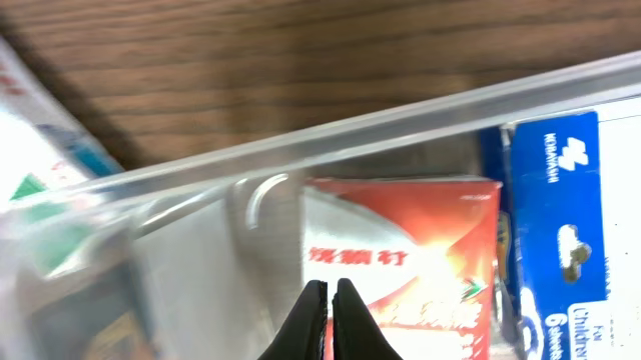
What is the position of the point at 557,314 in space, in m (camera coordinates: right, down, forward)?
(0.086, 0.050, 0.119)

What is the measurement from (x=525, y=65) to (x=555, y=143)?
1.72 inches

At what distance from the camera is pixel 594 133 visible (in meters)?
0.108

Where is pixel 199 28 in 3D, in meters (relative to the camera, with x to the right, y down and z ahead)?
(-0.056, -0.069, 0.146)

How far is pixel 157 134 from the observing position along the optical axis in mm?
156

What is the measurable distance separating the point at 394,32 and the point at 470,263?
0.097m

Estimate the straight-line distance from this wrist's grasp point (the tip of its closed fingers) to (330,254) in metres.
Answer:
0.022

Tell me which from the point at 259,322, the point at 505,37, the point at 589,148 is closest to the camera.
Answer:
the point at 589,148

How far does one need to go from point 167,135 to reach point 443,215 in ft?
0.422

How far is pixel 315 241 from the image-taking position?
0.117 meters

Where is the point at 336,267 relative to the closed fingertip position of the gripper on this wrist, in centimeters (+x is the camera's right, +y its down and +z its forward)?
(0.5, -0.3, 2.0)

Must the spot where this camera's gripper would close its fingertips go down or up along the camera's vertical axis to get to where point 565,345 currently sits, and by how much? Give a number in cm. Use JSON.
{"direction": "down", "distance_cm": 2.8}

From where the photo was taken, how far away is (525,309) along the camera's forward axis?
0.120 metres

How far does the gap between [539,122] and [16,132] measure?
0.199 m

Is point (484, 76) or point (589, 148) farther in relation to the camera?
point (484, 76)

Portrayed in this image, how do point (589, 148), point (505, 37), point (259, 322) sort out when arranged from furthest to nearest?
point (259, 322) > point (505, 37) > point (589, 148)

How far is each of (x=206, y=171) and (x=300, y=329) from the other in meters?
0.111

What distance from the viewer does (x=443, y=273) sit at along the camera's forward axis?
4.33 inches

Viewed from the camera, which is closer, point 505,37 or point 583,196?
point 583,196

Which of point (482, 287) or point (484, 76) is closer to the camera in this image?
point (482, 287)

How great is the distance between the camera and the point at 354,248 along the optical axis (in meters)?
0.114

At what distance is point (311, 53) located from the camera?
14.3 centimetres

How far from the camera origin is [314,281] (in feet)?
0.292

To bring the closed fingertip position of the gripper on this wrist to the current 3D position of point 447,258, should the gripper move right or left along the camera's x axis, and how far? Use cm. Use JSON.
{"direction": "right", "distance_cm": 4.3}

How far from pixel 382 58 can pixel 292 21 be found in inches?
1.66

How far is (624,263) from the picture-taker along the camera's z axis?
0.374 ft

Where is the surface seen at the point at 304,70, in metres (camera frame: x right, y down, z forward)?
(-0.008, -0.049, 0.144)
